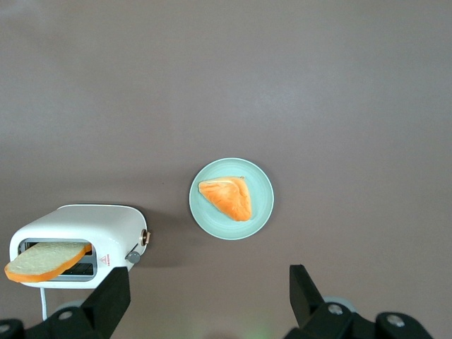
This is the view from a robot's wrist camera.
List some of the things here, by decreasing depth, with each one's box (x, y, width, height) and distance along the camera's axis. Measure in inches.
1. light green plate: [189, 158, 85, 82], 26.4 in
2. bread slice: [198, 177, 53, 44], 24.7 in
3. white toaster: [10, 204, 140, 85], 20.9 in
4. bread slice: [4, 242, 88, 40], 18.8 in

